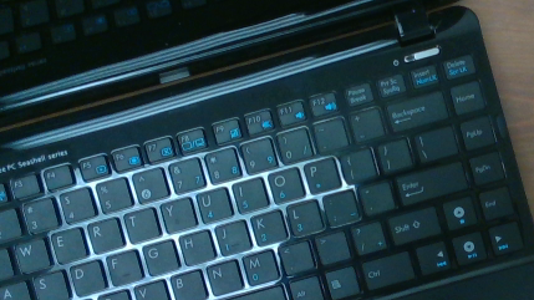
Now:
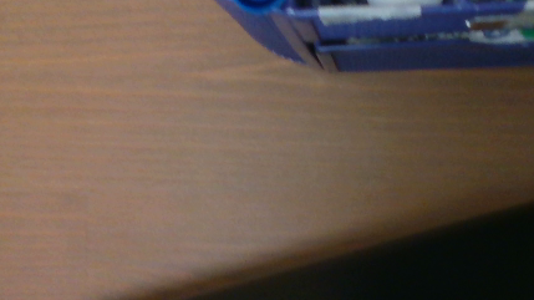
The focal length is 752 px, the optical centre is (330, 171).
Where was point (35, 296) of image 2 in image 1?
out of view
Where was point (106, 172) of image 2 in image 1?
out of view
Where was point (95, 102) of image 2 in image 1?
out of view
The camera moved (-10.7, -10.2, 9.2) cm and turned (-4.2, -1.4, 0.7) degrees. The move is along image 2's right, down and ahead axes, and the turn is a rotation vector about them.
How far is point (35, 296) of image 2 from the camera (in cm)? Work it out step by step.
Match in image 1: out of view, so can't triangulate
Estimated depth ~ 27.1 cm
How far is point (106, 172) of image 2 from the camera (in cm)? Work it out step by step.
Match in image 1: out of view, so can't triangulate
Estimated depth ~ 26.9 cm
